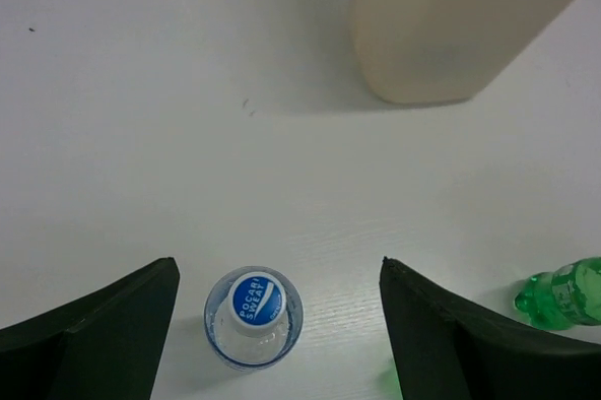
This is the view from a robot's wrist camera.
Input: Tell me: right or left, which way does the green bottle have to move to be centred across the width of the photo?
Output: left
Input: Locate the green bottle first; is the cap near column 256, row 296 on its left or right side in the image?
Output: left
Input: Relative to the cap near column 256, row 296, is the green bottle farther from or closer to the camera?
Output: farther
